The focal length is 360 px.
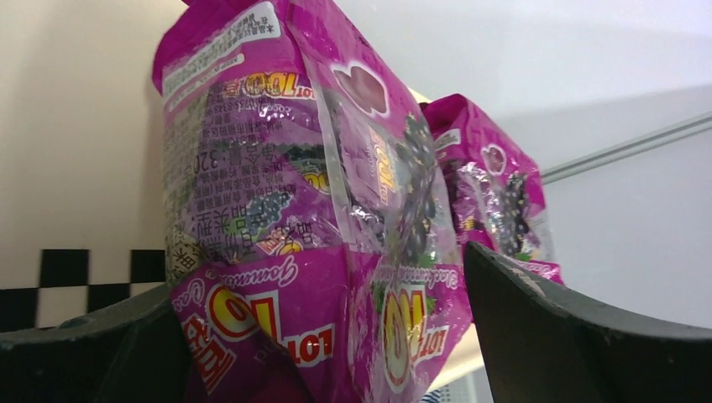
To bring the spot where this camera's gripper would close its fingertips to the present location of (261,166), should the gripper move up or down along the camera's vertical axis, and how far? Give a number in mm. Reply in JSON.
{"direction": "up", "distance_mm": 27}

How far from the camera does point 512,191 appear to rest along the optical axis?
287 millimetres

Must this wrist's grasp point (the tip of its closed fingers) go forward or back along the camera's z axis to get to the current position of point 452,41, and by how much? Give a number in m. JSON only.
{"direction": "forward", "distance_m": 0.352}

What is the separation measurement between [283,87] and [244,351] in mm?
67

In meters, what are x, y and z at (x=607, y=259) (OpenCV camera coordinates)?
(0.548, 0.127, 0.802)

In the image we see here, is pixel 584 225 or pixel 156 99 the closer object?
pixel 156 99

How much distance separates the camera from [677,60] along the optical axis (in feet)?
1.841

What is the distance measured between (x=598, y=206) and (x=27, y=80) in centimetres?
97.1

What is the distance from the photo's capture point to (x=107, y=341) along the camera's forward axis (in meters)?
0.063

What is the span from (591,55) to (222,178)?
2.062ft

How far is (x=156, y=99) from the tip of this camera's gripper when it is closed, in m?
0.108

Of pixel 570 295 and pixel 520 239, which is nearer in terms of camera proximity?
pixel 570 295

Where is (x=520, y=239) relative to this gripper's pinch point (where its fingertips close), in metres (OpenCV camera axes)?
(0.125, 0.010, 0.130)

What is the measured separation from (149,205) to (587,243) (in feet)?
3.040

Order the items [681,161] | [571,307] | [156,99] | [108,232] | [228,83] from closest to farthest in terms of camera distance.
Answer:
[571,307], [228,83], [108,232], [156,99], [681,161]

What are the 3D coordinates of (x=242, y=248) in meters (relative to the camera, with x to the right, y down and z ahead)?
(-0.027, 0.010, 0.082)

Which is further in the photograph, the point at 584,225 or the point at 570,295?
the point at 584,225

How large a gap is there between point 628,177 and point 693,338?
37.06 inches

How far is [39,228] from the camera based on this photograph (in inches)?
4.52

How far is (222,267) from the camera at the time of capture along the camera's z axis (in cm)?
8.2

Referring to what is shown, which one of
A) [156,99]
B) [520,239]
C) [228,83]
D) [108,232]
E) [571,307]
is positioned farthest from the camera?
[520,239]

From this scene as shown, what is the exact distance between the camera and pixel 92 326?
0.068m

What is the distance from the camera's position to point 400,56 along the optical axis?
1.708 ft

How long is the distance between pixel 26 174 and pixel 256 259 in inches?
3.73

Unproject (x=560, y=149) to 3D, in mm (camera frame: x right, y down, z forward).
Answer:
(443, -120, 805)

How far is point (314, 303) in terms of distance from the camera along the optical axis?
8.1 cm

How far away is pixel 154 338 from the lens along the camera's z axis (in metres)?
0.077
